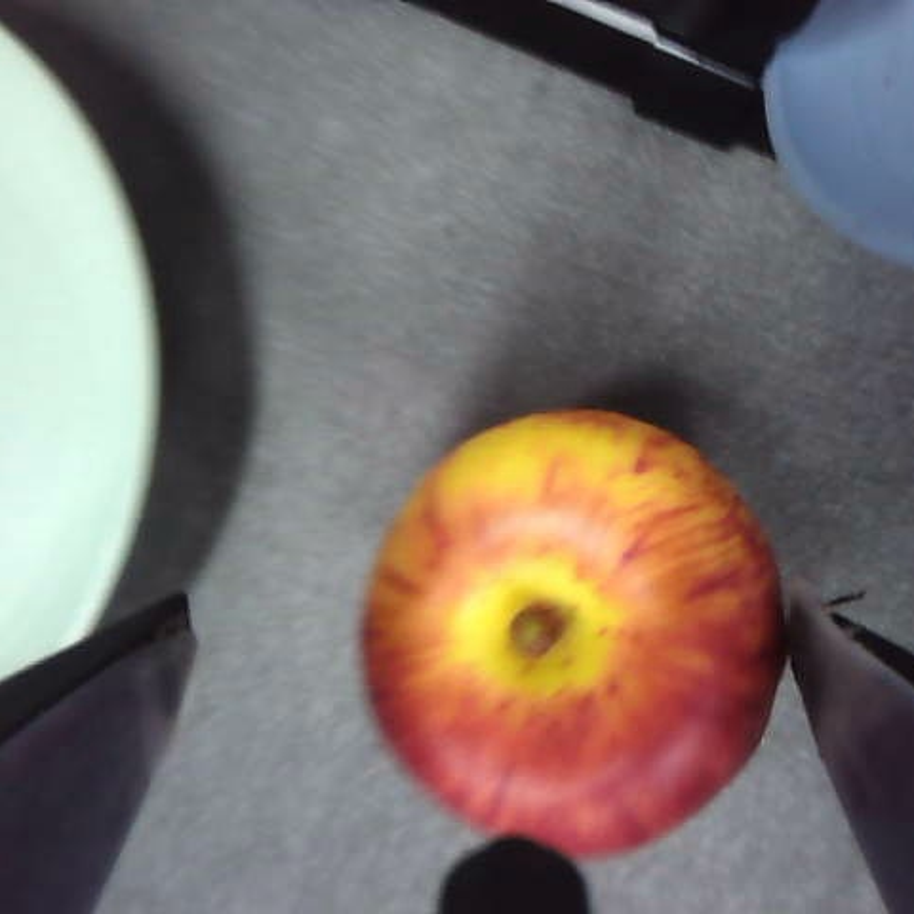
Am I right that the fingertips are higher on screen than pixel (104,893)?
Yes.
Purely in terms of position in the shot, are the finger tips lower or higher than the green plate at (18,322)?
The finger tips are lower in the shot.
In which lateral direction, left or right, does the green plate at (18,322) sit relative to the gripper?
Pretty sure it's left.
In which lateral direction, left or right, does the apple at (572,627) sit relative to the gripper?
Pretty sure it's right.
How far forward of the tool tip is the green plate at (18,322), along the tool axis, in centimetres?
Around 7.6 centimetres to go.
